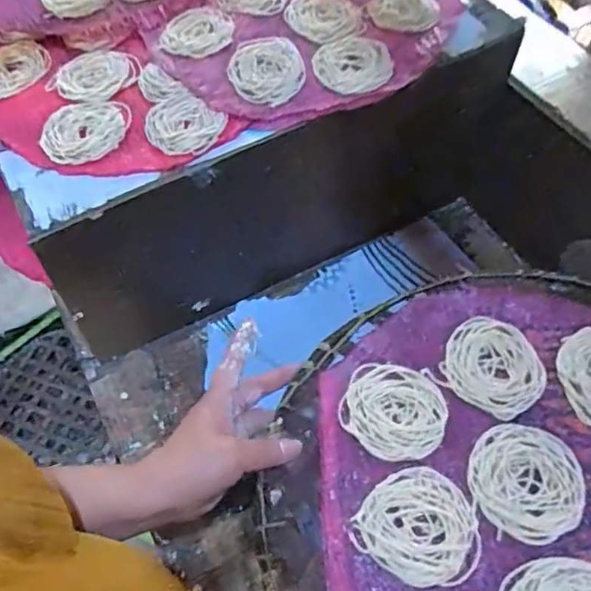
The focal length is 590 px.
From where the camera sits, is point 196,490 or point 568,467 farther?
point 568,467

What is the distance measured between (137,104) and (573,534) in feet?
1.652

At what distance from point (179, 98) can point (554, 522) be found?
0.467m

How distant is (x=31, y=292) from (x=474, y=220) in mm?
1140

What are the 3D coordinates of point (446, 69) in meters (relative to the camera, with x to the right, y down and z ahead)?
(0.137, -0.213, 0.606)

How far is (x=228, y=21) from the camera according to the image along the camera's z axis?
617 mm

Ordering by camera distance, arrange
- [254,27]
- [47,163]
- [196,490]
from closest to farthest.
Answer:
[196,490]
[47,163]
[254,27]

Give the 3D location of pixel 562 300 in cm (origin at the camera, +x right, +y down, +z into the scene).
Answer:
(20.4, 0.7, 49.5)

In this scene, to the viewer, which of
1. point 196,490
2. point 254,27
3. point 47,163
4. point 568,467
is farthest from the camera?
point 254,27

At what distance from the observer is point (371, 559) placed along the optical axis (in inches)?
14.85

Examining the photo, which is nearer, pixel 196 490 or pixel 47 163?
pixel 196 490

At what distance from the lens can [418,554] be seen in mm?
380

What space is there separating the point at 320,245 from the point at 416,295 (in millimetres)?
248

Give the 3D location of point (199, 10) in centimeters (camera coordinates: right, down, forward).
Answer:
(-10.7, -29.2, 63.1)

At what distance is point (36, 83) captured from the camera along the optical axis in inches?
22.88

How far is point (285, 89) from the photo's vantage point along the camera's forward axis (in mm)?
579

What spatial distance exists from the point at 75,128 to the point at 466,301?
1.255 feet

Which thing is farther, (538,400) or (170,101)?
(170,101)

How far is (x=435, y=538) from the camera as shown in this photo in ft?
1.270

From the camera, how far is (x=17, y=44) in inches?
24.06

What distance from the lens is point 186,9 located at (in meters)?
0.637

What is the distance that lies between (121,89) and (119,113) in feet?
0.138

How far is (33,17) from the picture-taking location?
24.67 inches
